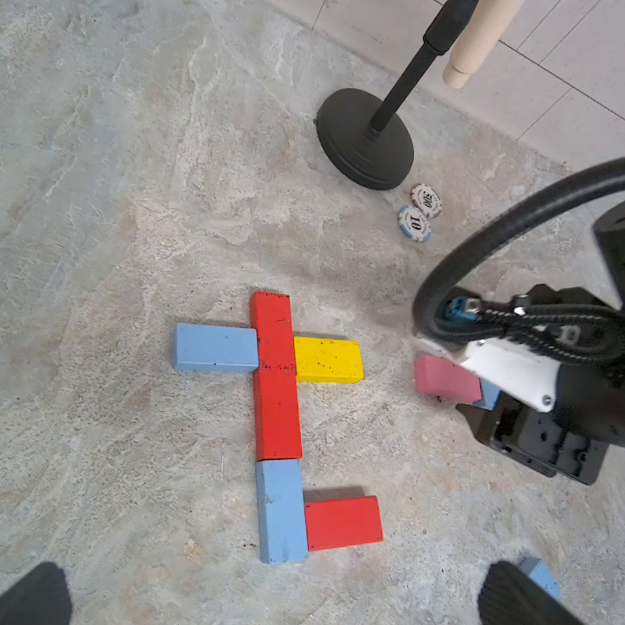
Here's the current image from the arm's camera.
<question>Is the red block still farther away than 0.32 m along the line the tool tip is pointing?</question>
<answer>no</answer>
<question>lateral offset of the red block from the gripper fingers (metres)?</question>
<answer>About 0.047 m right.</answer>
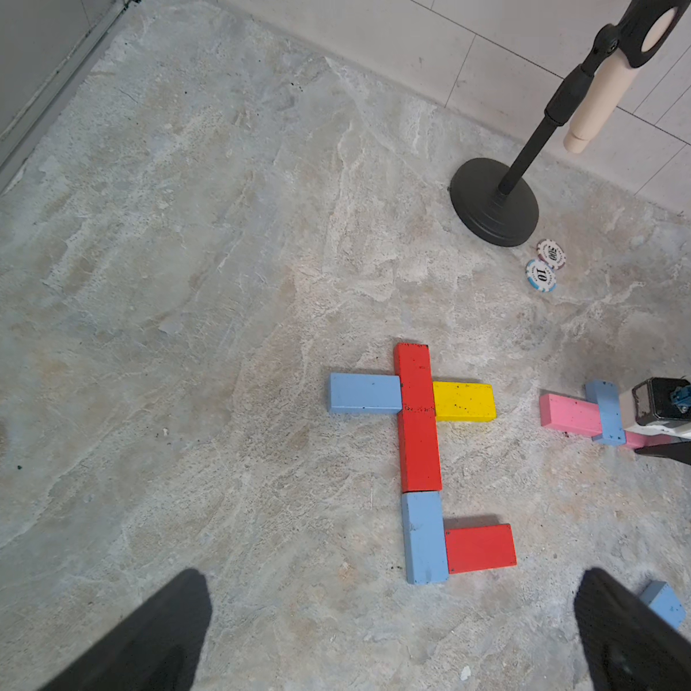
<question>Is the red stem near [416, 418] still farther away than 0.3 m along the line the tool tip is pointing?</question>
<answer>no</answer>
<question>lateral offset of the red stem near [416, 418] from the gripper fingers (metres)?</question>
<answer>About 0.019 m right.</answer>
